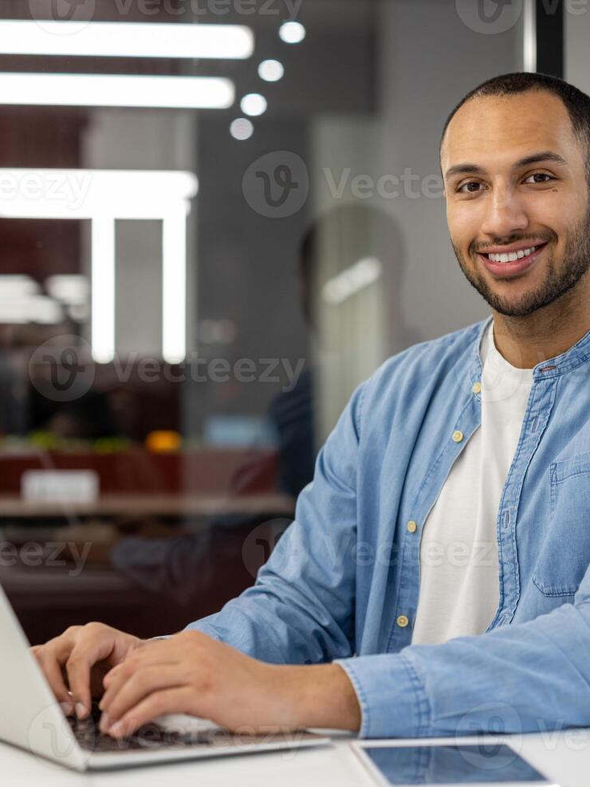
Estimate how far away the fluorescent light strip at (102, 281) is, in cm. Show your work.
Endpoints: (102, 217), (102, 363)
Actual span ~ 36.3 cm
Span in pixels = 363 - 217 = 146 px
Focal length ~ 1090 px
Depth = focal length * actual span / span in pixels = 1090 * 36.3 / 146 = 271.0 cm
